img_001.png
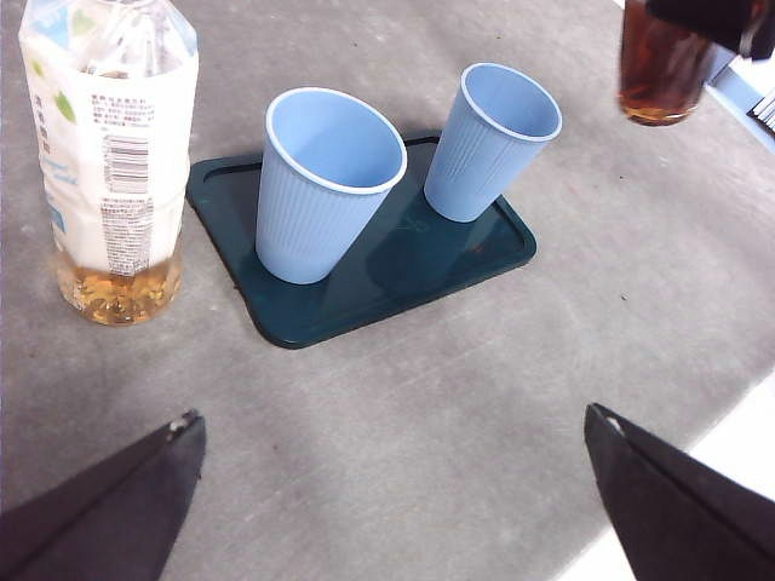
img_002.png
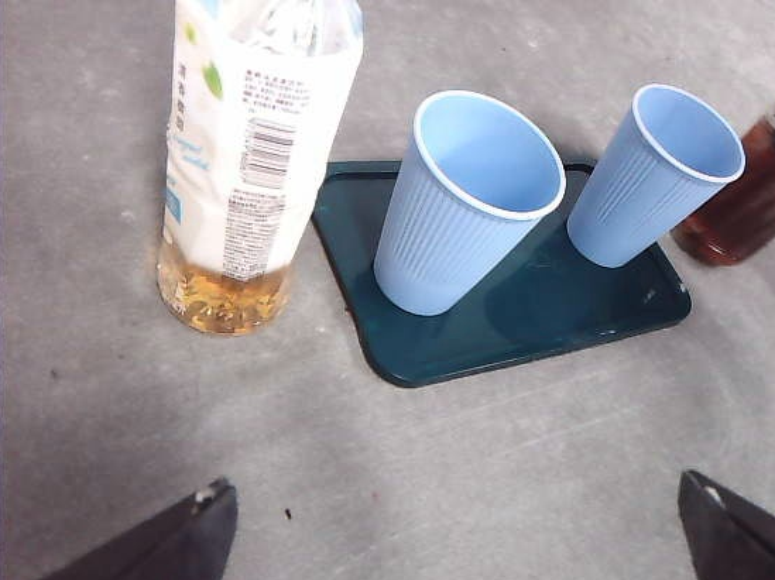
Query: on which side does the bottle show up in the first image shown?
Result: Left
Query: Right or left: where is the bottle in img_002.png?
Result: Left
